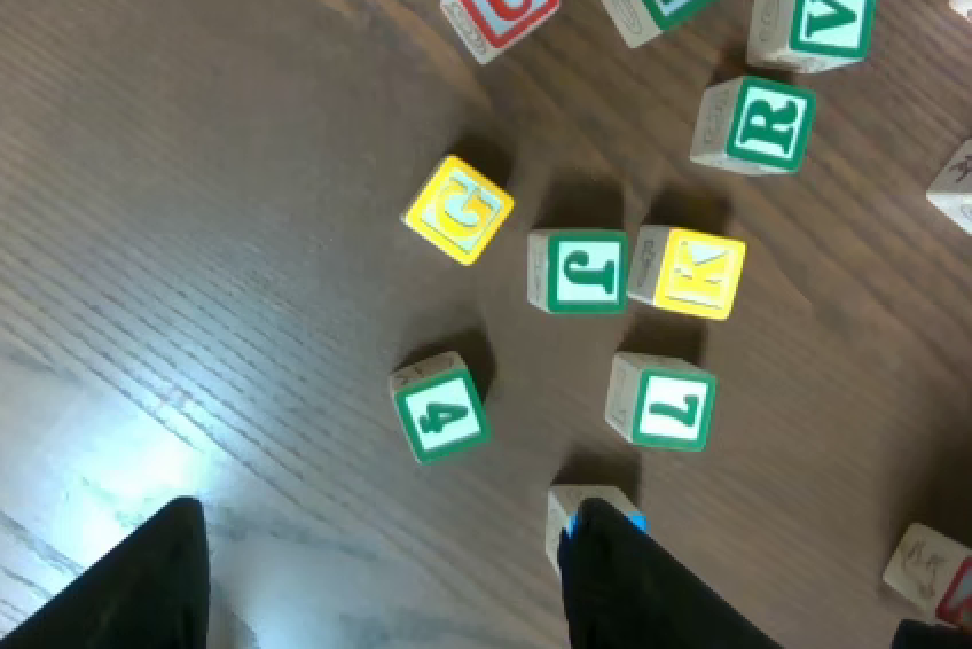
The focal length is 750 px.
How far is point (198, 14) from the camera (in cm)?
28.7
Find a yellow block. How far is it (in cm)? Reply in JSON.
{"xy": [459, 209], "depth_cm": 26.8}
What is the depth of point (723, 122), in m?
0.274
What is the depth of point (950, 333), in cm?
31.1
